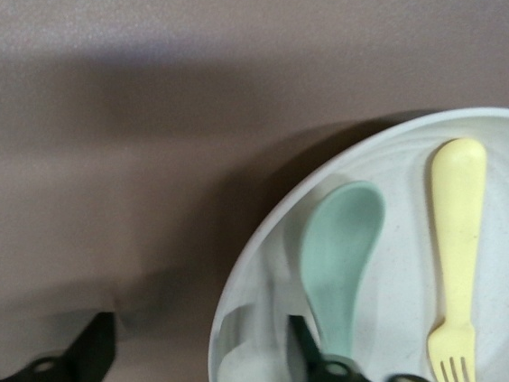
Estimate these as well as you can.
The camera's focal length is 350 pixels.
Please report the left/right offset of the fork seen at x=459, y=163 from the gripper. (Unit: cm) Round it. Around 12cm right.
The gripper must shift which way to line up with the plate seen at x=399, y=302, left or right? Right.
Find the gripper-frame vertical offset from the pointing axis to the spoon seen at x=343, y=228. (Unit: cm) Round it. Nudge it 5cm up.
Relative to my fingertips, how far to the side is the spoon? (Unit: cm) Round it. Probably 6cm right.
find the forward offset of the plate from the fingertips along the tool axis
(Unit: cm) Round it. Approx. 2cm.
I'd like the distance from the camera to the spoon. (Unit: cm) Round it. Depth: 15cm.
